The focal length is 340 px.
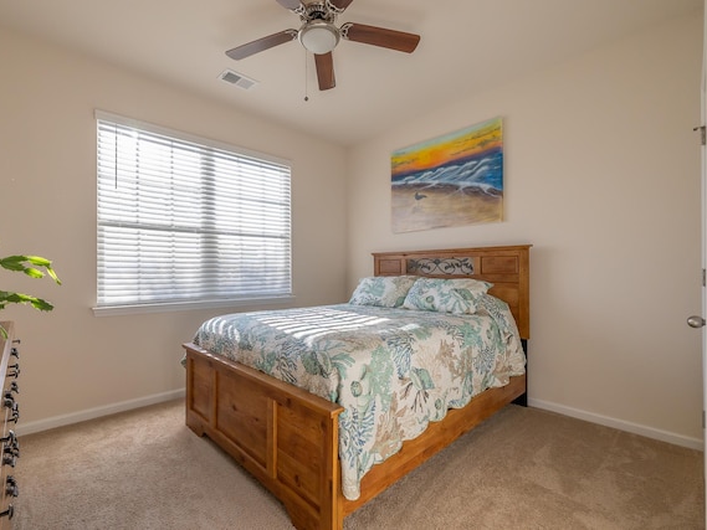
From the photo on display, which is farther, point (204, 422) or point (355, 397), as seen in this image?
point (204, 422)

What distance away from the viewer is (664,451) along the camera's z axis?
2.14m

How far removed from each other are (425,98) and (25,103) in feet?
10.2

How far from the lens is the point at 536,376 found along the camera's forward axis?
282 centimetres

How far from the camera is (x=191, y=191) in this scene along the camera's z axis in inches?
120

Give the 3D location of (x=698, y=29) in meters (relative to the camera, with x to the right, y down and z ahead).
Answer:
(2.16, -1.48, 2.17)

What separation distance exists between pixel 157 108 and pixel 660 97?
12.3 feet

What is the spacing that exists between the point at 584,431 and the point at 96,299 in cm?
369

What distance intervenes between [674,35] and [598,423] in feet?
8.83

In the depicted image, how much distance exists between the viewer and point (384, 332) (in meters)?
1.86

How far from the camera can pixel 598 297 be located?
8.31ft

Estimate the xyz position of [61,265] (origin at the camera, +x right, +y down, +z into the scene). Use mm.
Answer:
(-2110, 1, 2382)

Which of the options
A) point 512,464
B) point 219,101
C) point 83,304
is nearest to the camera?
point 512,464

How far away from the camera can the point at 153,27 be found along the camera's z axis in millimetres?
2220

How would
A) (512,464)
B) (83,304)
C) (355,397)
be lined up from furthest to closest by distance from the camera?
(83,304), (512,464), (355,397)

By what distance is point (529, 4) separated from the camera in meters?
2.09

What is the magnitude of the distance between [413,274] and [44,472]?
10.1 feet

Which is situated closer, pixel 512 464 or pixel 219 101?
pixel 512 464

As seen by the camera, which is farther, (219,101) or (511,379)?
(219,101)

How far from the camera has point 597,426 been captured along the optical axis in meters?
2.48

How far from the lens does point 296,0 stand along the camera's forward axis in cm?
172

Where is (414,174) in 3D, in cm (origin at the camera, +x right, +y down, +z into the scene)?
(64, -96, 360)

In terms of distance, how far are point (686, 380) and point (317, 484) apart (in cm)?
240
